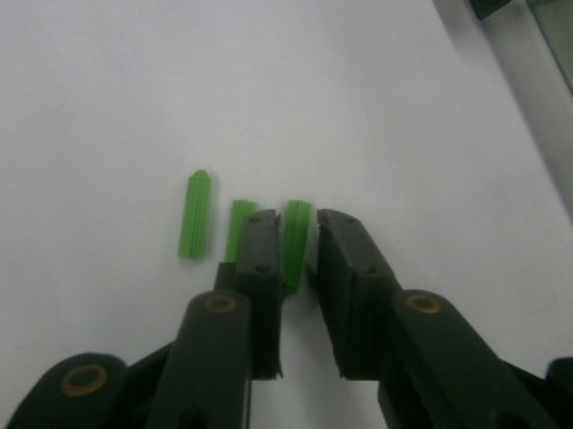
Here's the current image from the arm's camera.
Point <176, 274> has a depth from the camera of 11 centimeters.
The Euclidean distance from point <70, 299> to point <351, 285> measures 8 centimeters.
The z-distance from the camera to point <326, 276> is 9 centimeters.
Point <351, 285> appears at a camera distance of 7 centimeters.
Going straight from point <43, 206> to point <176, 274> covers 5 centimeters.
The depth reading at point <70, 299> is 11 centimeters.
